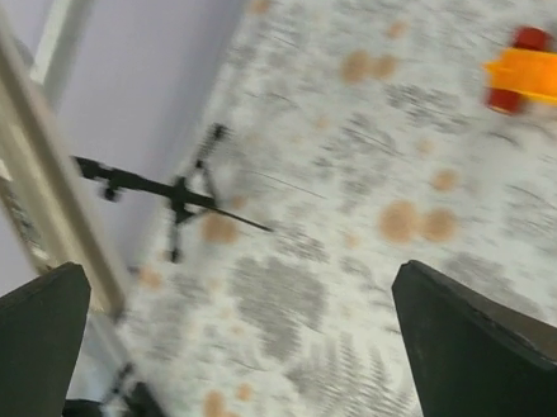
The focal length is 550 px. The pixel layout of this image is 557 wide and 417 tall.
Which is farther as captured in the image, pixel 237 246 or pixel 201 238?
pixel 201 238

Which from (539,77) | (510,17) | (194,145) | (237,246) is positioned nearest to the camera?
(539,77)

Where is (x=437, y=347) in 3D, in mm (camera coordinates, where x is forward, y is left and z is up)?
(118, -33, -29)

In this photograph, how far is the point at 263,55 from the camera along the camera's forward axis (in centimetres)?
70.6

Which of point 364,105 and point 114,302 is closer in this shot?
point 114,302

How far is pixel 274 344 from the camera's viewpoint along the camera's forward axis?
22.51 inches

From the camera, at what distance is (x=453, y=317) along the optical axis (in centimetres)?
10.9

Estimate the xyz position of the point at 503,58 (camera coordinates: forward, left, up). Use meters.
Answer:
(0.429, -0.171, 0.115)

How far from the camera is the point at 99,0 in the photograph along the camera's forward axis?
0.735 metres

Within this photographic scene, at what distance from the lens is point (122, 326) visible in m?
0.809

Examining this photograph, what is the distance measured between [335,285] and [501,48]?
0.252m

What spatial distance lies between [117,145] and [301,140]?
34.4 cm

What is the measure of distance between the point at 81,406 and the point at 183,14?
0.559 m

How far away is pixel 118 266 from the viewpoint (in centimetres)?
20.7

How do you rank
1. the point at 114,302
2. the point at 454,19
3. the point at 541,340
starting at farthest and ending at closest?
1. the point at 454,19
2. the point at 114,302
3. the point at 541,340

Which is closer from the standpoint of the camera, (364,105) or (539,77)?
(539,77)

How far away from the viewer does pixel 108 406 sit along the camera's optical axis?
0.763 m

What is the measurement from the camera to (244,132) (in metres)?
0.696

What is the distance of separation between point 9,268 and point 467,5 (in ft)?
2.293

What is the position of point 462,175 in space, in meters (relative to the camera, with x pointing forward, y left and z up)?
(0.460, -0.150, 0.027)

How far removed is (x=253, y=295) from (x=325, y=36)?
30.4cm

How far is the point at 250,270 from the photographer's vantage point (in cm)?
62.5

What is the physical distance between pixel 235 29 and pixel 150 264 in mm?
358
